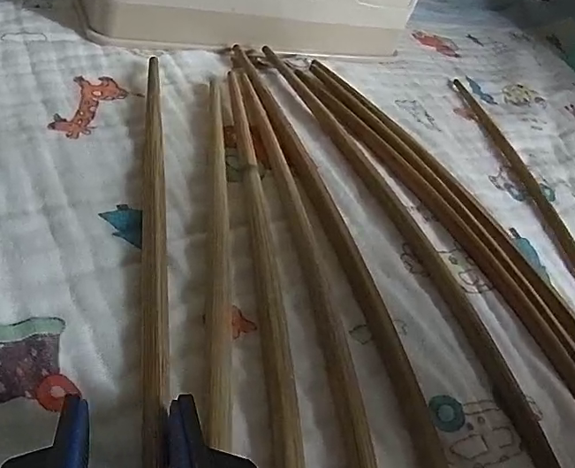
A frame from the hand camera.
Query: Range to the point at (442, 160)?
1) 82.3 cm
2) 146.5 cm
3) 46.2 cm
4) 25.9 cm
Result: 4
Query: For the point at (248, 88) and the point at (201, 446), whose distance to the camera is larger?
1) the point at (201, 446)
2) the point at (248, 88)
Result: 2
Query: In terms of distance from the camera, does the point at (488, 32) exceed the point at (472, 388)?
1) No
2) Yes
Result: 2
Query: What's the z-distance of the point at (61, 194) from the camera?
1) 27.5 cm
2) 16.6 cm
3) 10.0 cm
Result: 2
